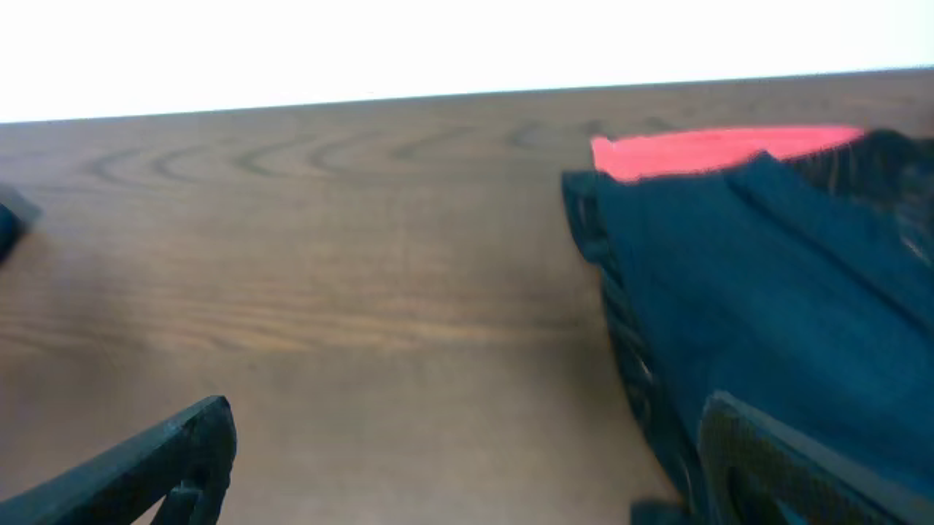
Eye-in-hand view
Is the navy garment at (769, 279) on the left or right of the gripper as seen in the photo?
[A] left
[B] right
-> B
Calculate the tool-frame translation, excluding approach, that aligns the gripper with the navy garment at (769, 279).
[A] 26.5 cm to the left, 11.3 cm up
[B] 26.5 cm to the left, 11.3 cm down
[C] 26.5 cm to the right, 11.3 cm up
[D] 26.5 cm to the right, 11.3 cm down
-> D
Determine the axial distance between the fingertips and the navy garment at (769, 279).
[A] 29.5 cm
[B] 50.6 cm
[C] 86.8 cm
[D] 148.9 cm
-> A
